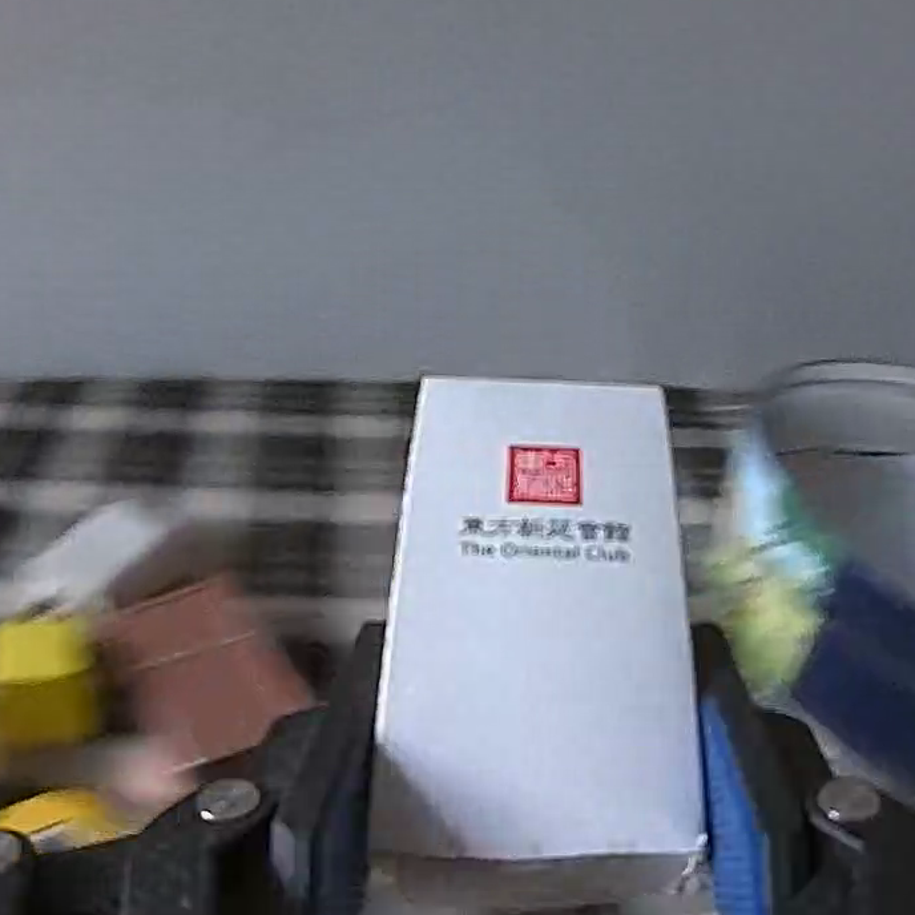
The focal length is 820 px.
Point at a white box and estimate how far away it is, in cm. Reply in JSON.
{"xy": [536, 694], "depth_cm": 9.7}
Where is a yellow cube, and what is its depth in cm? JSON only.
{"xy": [33, 676], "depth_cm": 19.1}
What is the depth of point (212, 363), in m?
0.415
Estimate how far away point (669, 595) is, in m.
0.107
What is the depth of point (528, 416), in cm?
12.4
